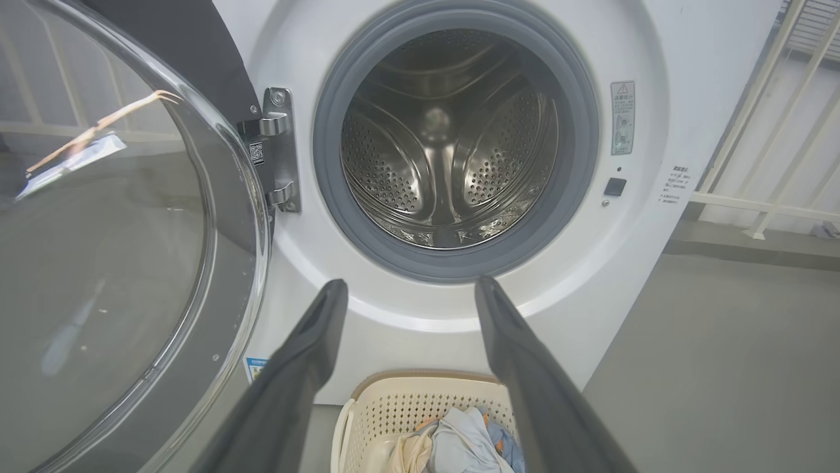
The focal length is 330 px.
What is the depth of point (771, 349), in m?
0.791
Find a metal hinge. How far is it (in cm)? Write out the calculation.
Location: (270, 142)
Endpoints: (263, 98), (274, 205)
Size in pixels = √((274 − 263)² + (205 − 98)²) = 108 px
Real size ≈ 10.8 cm
Depth = focal length × real size ÷ size in pixels = 330 × 10.8 ÷ 108 = 33.0 cm
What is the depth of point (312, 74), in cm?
31.8
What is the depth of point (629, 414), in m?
0.612
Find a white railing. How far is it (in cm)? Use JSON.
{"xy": [745, 196], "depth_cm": 122.3}
